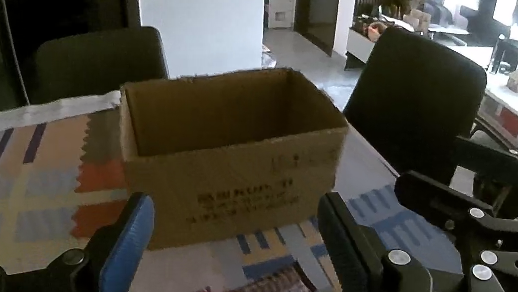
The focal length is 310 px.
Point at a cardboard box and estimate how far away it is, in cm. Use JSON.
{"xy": [232, 154], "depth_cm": 27.7}
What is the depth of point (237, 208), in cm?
32.6
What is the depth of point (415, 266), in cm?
6.8
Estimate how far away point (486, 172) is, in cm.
14.0
